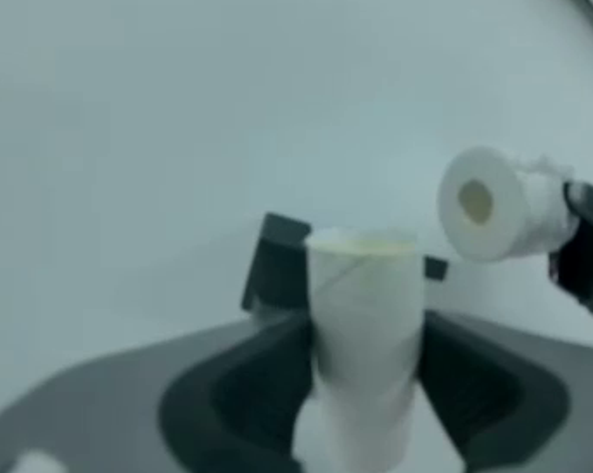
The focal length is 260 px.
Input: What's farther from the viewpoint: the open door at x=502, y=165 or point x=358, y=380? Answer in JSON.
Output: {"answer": null}
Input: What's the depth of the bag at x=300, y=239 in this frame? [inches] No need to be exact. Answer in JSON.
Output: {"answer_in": null}
